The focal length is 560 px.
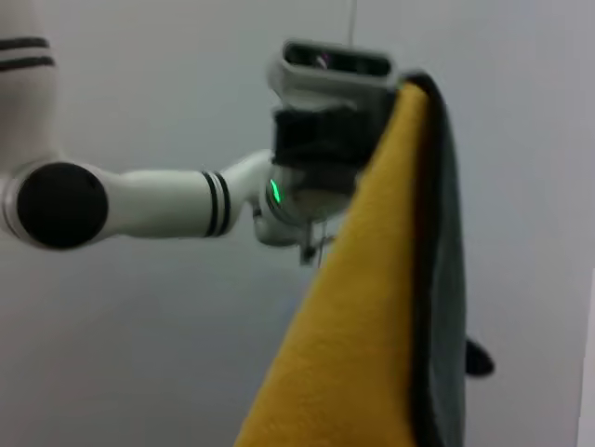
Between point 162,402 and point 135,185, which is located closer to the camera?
point 135,185

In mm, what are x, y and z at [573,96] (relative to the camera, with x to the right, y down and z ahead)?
(383, -183, 810)

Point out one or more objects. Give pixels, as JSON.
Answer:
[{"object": "towel", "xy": [363, 326]}]

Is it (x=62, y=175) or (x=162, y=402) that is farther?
(x=162, y=402)

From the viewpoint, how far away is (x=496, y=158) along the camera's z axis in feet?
2.559

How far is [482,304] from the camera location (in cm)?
76.3

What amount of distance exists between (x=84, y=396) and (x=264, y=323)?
220 mm

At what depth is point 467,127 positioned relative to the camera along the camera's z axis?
773mm

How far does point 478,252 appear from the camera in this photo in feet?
2.516

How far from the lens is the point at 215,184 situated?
0.478 m

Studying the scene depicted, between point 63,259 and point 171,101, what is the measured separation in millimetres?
226

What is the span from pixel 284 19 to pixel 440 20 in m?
0.216

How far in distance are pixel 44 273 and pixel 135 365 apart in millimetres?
148

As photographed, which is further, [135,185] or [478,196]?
[478,196]

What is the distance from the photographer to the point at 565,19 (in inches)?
32.02

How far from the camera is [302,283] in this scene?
2.342ft

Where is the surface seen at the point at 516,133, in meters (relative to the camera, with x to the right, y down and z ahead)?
(0.295, -0.127, 0.788)

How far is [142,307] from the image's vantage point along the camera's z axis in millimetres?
671
